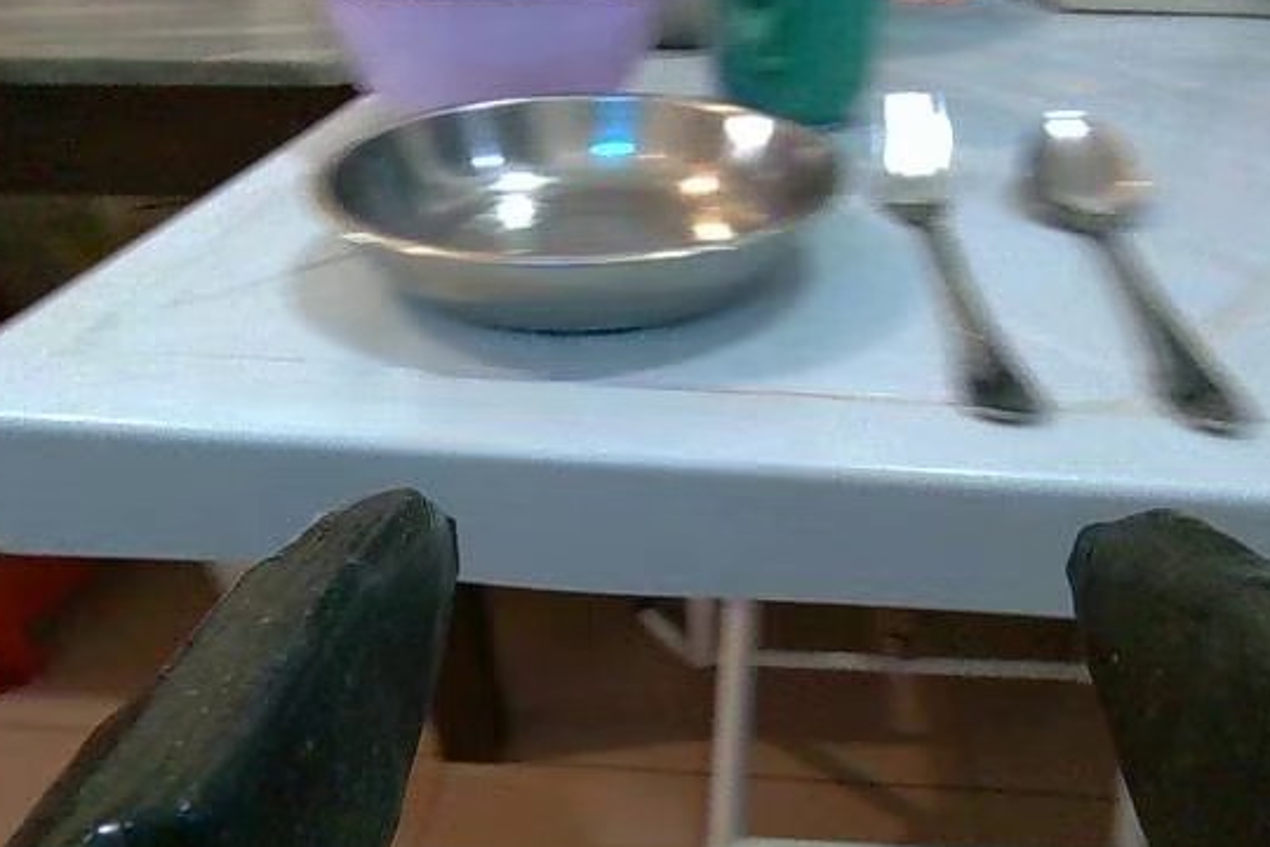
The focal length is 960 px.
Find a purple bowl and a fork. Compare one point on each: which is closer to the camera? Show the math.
Purple bowl: at (575, 36), depth ≈ 35.5 cm
Fork: at (1003, 391), depth ≈ 23.9 cm
Depths: 23.9 < 35.5
Closer: fork
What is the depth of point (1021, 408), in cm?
23.3
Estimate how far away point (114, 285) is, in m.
0.294
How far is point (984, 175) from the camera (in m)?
0.376
